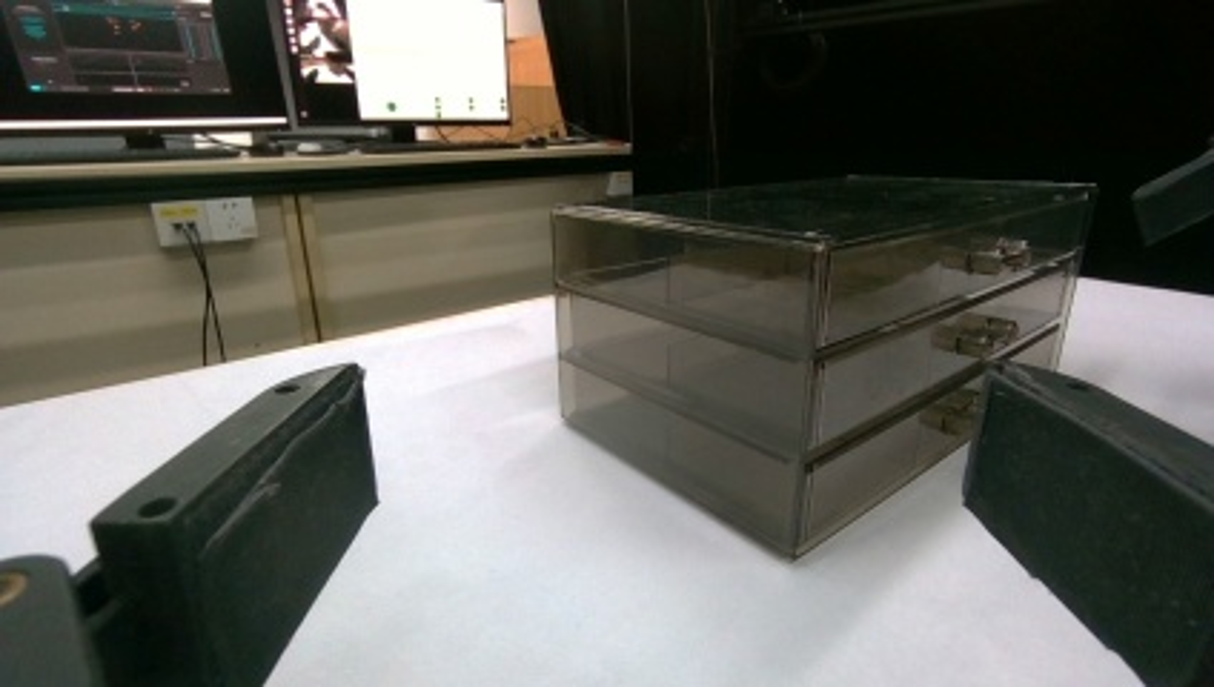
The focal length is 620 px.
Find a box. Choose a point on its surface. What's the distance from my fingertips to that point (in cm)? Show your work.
Where the fingertips would meet: pixel (660, 385), depth ≈ 11.4 cm
Box: pixel (817, 344), depth ≈ 18.1 cm
Forward = object depth - fingertip depth = 18.1 - 11.4 = 6.7 cm
Right of the fingertips ≈ 5.2 cm
Down from the fingertips ≈ -0.7 cm
Total distance = sqrt(forward^2 + right^2 + down^2) = sqrt(6.7^2 + 5.2^2 + (-0.7)^2) = 8.5 cm
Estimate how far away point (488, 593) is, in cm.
19.2
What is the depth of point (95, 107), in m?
1.03
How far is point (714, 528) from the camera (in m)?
0.22
